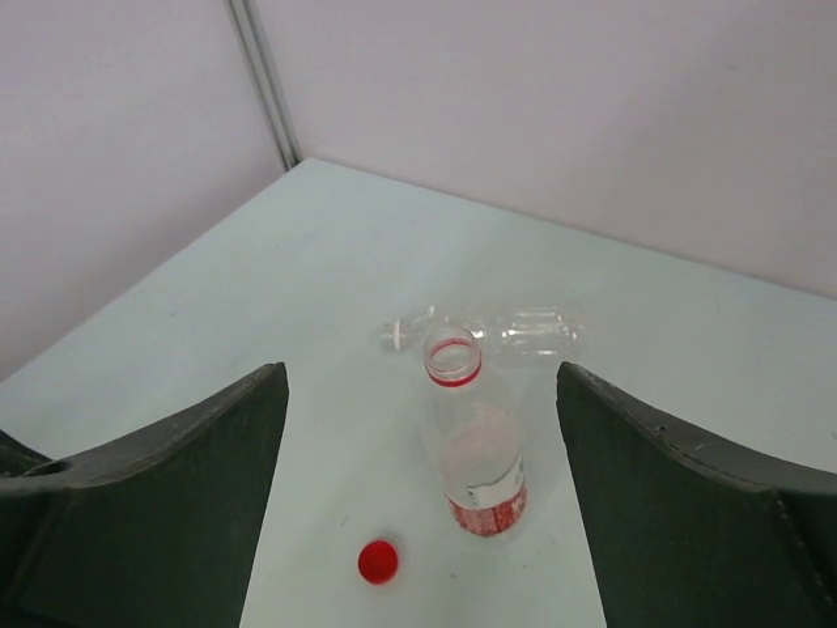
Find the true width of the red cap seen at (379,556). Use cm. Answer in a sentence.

The red cap seen at (379,556) is roughly 3.2 cm across.

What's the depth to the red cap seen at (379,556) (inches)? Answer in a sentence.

In this image, the depth of the red cap seen at (379,556) is roughly 16.3 in.

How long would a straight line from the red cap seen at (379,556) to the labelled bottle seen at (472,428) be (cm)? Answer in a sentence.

The segment joining the red cap seen at (379,556) and the labelled bottle seen at (472,428) has a length of 18.3 cm.

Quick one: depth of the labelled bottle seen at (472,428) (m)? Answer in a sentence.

Seen from the camera, the labelled bottle seen at (472,428) lies at a depth of 0.302 m.

